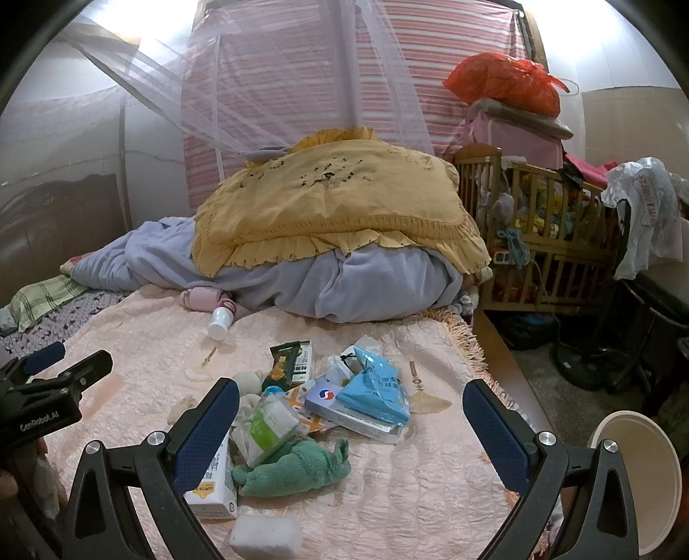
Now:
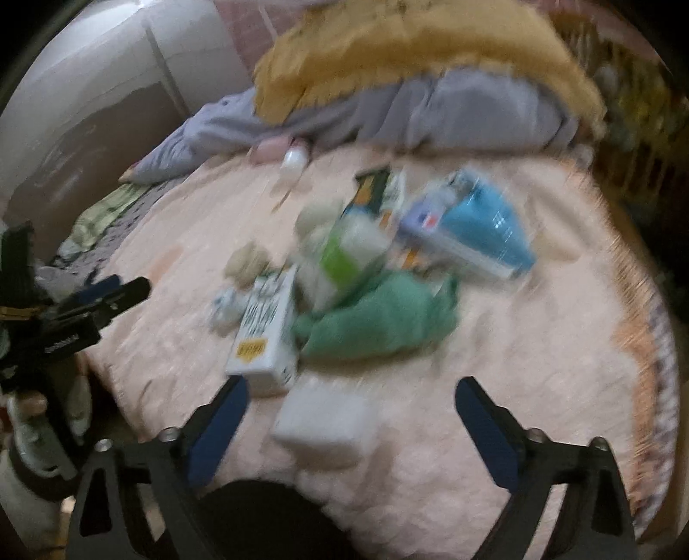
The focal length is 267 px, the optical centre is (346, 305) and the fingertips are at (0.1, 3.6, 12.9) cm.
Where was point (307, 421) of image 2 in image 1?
[255, 535]
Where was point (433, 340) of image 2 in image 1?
[333, 482]
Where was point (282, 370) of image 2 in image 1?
[228, 504]
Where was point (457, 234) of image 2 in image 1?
[349, 405]
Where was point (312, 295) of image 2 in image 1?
[245, 454]
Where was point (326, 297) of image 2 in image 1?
[255, 456]
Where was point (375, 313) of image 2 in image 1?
[291, 468]
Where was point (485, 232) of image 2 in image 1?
[371, 402]
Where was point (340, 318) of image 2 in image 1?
[267, 471]
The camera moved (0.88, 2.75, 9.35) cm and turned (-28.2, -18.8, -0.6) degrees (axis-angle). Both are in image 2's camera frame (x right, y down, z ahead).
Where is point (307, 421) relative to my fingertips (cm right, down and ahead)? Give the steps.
Match in image 1: (255, 535)
Lens distortion: too large to triangulate
Estimated depth ≈ 15.4 cm
Right of the camera ≈ -2.4 cm
Down from the camera ≈ 7.3 cm
Offset = (right, down, depth) - fingertips = (-2.4, 7.3, 15.4) - (0.1, 3.6, 12.9) = (-2.5, 3.7, 2.5) cm
Between the fingers? no
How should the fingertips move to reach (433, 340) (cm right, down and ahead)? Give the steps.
Match in image 1: (333, 482)
Lens distortion: too large to triangulate
Estimated depth ≈ 17.2 cm
Right of the camera ≈ 5.9 cm
Down from the camera ≈ 2.4 cm
Offset = (right, down, depth) - fingertips = (5.9, 2.4, 17.2) - (0.1, 3.6, 12.9) = (5.8, -1.2, 4.3) cm
Between the fingers? no
